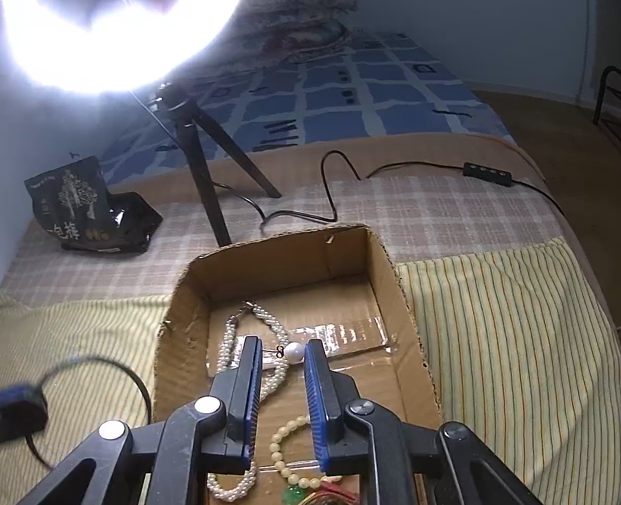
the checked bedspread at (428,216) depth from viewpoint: 13.0 in
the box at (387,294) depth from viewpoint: 9.2 in
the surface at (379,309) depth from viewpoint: 10.2 in
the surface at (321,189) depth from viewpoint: 15.4 in
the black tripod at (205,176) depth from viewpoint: 12.1 in
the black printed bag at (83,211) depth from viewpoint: 13.3 in
